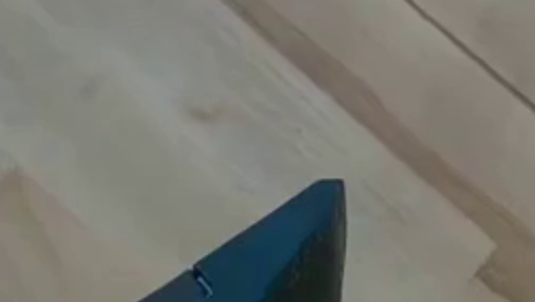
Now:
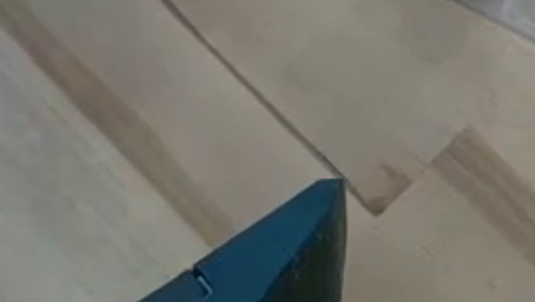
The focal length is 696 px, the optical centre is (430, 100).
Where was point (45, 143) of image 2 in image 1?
[265, 97]
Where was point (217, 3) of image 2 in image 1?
out of view
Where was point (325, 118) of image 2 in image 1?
[519, 59]
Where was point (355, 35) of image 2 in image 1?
out of view
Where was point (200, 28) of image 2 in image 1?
out of view
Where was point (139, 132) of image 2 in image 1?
[350, 82]
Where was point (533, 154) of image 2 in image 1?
out of view
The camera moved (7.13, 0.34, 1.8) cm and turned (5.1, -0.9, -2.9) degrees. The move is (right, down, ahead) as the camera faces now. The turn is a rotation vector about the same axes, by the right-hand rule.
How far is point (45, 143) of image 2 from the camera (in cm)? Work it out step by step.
Match in image 1: (265, 97)
Lens distortion: small
With the camera's turn undone = (265, 97) rotated by (-5.1, 0.9, 2.9) degrees = (275, 151)
Shift in x = 275 - 45 = 230 px
Pixels from centre = 275 - 430 = -155 px
Depth = (focal length * move right - pixels from centre * move ahead) / shift = (696 * 7.13 - (-155) * 1.8) / 230 = (4962.48 - (-279)) / 230 = 5241.48 / 230 = 22.8 cm
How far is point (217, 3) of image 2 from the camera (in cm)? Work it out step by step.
Match in image 1: out of view, so can't triangulate
Depth by eye ~ 24.0 cm
